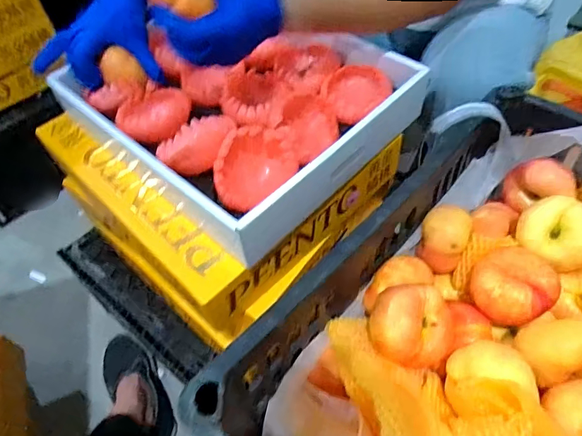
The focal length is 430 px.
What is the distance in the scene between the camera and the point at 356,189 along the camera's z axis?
52.8 centimetres

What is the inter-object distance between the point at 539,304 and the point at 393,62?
0.31m

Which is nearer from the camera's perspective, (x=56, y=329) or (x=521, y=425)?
(x=521, y=425)

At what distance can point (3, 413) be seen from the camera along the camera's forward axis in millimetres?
643

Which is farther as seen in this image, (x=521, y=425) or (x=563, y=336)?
(x=563, y=336)

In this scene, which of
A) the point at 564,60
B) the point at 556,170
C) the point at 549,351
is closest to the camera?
the point at 549,351

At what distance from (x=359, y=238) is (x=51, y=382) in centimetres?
79.8

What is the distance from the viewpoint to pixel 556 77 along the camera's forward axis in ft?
2.83

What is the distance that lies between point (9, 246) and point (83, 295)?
11.80 inches

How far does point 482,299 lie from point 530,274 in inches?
1.91

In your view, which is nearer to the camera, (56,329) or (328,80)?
(328,80)

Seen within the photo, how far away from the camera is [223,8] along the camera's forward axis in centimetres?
39.0

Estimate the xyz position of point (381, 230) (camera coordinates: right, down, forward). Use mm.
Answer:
(86, 12, 405)

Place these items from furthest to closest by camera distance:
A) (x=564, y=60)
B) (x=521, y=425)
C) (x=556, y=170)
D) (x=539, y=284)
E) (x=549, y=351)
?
(x=564, y=60), (x=556, y=170), (x=539, y=284), (x=549, y=351), (x=521, y=425)

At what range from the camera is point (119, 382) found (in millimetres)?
740

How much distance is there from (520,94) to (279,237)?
0.32 metres

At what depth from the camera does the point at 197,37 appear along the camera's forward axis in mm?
388

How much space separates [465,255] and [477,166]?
0.483 ft

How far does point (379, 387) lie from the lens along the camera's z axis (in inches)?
11.96

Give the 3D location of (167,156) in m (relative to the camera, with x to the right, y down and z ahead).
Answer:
(-0.129, -0.064, 0.441)

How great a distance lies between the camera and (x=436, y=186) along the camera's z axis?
45.4 cm

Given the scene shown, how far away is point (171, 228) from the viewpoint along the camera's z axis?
48.2 cm

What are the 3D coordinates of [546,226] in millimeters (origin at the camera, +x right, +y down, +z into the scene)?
(261, 9, 436)
